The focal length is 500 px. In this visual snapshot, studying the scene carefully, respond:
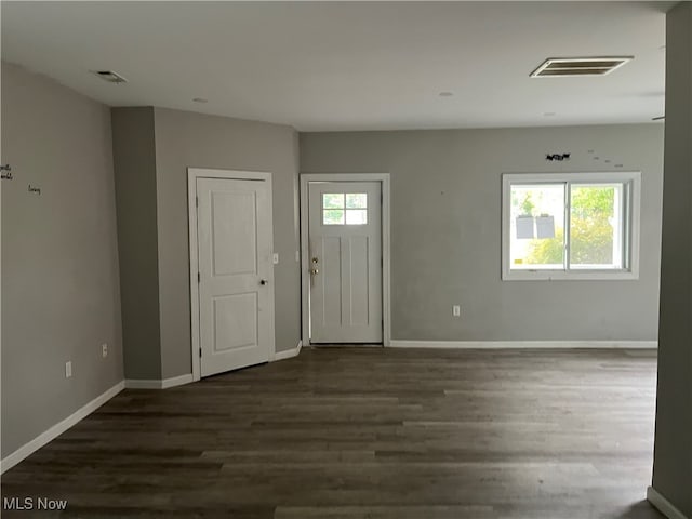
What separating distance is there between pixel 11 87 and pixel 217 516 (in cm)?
281

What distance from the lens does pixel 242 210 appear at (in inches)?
194

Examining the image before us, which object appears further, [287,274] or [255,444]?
[287,274]

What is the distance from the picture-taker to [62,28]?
2.59 meters

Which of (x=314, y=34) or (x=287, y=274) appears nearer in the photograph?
(x=314, y=34)

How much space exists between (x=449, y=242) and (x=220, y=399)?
120 inches

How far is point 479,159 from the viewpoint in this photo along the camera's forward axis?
18.5 feet

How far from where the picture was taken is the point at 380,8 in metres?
2.38

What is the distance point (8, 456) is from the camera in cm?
301

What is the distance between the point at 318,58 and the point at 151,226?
2.21m

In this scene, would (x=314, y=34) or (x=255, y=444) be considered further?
(x=255, y=444)

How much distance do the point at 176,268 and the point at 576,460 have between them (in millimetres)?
3483

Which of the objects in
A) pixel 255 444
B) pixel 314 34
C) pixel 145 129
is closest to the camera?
pixel 314 34

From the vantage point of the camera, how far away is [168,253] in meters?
4.45

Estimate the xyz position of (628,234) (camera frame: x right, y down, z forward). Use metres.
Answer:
(3.18, -0.29, 5.60)

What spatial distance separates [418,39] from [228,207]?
2.66m

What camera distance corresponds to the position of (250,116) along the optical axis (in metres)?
4.76

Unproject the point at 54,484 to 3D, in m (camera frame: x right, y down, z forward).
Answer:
(-1.65, 1.28, 2.82)

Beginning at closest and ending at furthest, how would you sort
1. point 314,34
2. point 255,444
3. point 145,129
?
1. point 314,34
2. point 255,444
3. point 145,129

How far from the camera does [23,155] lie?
10.4 ft

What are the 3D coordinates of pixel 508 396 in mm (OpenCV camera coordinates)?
(1357, 1140, 4156)

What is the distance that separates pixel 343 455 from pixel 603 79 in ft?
10.7

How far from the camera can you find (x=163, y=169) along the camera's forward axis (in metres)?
4.39
